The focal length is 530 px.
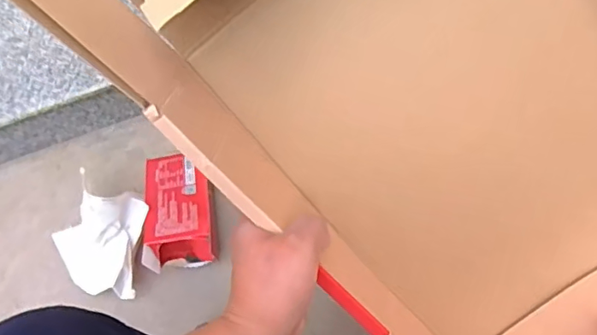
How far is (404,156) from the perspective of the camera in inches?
18.70

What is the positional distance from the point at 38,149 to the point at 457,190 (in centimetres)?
84.5

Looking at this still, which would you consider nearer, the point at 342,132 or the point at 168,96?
the point at 168,96

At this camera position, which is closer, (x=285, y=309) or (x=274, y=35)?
(x=285, y=309)

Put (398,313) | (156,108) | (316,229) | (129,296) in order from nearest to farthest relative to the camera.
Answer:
1. (156,108)
2. (316,229)
3. (398,313)
4. (129,296)

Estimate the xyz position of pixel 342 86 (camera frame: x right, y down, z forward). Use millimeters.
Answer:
(37, -68, 446)

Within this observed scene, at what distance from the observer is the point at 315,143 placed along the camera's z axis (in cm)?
45.3

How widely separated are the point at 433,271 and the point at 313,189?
14.4 centimetres

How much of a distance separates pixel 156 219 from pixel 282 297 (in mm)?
561

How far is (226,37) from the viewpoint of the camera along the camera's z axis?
39.1cm

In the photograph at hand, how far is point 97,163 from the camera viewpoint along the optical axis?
3.227 feet

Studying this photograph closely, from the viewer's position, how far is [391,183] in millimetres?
479

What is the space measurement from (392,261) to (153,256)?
47.0cm

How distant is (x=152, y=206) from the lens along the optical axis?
88.5 centimetres

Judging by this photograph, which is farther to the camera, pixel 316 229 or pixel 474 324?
pixel 474 324

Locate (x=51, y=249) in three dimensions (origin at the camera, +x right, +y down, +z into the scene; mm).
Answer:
(-414, 139, 893)

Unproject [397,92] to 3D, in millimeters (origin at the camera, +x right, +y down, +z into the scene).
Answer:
(85, -64, 456)

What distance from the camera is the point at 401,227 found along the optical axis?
0.489 meters

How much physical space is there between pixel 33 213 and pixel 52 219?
34 millimetres

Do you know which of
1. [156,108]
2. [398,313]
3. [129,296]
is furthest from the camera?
[129,296]

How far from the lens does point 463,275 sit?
19.81 inches

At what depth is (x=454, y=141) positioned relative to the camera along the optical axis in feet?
1.558

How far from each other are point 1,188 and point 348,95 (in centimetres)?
83.9
